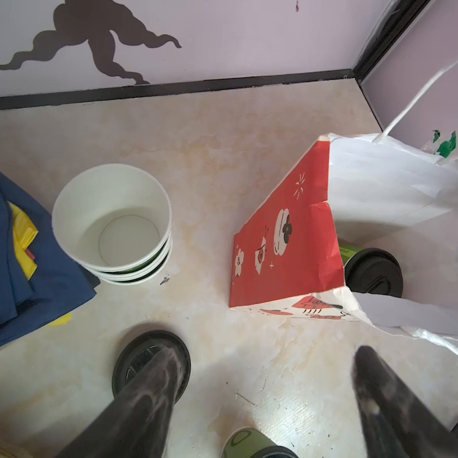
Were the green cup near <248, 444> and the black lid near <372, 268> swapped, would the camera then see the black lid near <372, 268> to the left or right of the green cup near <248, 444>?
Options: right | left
left
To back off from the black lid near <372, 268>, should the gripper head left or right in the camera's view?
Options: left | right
left
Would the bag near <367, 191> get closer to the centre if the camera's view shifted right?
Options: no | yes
yes
